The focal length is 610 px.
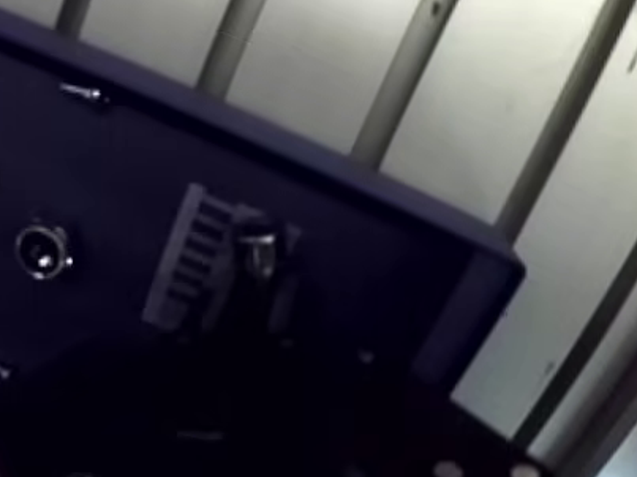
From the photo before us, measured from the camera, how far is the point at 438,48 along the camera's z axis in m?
0.164

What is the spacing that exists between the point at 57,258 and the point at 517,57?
151 millimetres

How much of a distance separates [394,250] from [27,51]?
0.127 m

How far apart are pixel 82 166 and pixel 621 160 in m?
0.167

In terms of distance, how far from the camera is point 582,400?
207 millimetres

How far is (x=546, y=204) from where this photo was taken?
0.180 m

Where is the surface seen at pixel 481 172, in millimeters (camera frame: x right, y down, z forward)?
(49, -20, 177)

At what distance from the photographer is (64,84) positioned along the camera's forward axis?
0.165m

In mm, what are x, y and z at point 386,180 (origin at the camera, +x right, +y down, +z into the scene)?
(19, -16, 165)

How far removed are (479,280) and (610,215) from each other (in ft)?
0.190

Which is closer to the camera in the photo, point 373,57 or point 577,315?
point 373,57

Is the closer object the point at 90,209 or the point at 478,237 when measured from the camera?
the point at 478,237

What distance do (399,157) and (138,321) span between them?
99mm

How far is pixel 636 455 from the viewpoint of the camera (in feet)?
0.668

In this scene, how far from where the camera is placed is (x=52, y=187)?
0.581 ft

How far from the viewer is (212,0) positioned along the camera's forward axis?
0.162 m

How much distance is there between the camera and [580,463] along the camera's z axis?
21.0 centimetres

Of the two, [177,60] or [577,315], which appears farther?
[577,315]

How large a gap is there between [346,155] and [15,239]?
0.112 m

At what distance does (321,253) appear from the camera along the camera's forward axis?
0.595 ft

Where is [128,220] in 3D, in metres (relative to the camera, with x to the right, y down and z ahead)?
(-0.058, -0.006, 0.180)
